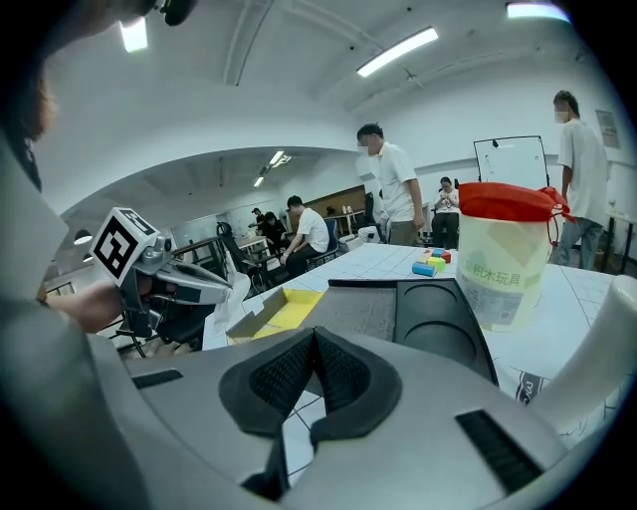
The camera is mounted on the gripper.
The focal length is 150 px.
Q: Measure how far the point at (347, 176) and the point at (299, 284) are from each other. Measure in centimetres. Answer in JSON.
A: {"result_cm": 408}
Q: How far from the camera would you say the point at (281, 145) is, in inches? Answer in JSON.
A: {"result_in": 83}
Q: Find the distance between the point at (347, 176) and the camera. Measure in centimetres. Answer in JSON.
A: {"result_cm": 385}
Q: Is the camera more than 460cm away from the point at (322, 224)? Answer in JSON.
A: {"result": false}
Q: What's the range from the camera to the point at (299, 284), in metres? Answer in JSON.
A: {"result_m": 0.53}
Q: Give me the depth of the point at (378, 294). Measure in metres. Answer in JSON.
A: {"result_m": 0.27}
